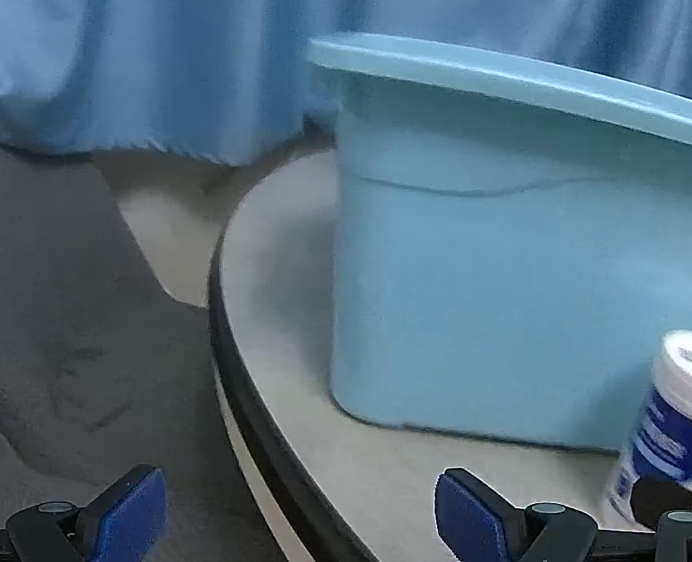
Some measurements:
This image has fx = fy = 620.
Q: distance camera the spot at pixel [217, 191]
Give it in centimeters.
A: The camera is 102.7 centimeters from the spot at pixel [217, 191].
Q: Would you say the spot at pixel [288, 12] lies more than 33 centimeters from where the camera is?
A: yep
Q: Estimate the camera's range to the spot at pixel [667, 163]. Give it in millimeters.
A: Estimated at 218 millimeters.
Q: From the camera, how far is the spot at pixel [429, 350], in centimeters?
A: Roughly 27.6 centimeters from the viewpoint.
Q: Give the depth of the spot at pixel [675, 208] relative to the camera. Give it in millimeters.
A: Roughly 227 millimeters from the viewpoint.
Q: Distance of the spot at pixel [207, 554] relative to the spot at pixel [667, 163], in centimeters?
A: It comes to 54.1 centimeters.
